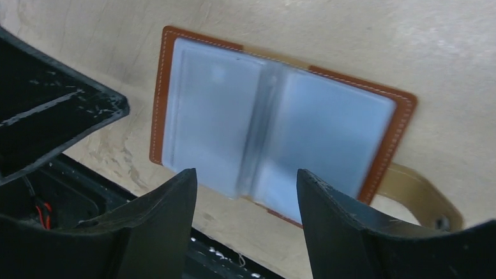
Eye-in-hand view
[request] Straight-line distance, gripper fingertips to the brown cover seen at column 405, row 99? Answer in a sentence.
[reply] Distance is 0.095 m.
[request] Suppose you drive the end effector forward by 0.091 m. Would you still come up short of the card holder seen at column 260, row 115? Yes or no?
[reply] no
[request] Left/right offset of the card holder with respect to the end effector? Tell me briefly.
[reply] 0.009 m to the right, roughly.
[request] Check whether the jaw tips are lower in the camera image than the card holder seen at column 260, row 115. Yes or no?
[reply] Yes.
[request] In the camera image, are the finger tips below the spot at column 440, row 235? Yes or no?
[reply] No.
